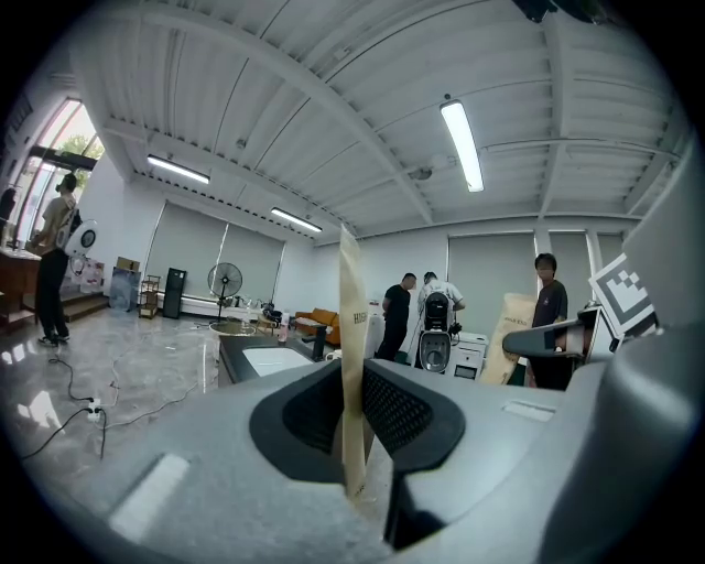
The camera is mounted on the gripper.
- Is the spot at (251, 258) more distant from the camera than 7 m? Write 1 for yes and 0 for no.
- 0
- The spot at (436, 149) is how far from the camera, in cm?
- About 155.8 cm from the camera.
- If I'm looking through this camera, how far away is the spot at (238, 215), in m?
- 3.930 m from the camera.
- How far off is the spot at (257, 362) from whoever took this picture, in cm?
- 65.2 cm from the camera.
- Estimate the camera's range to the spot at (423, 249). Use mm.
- 3301 mm, roughly.
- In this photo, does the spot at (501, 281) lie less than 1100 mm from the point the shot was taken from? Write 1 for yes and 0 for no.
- 0
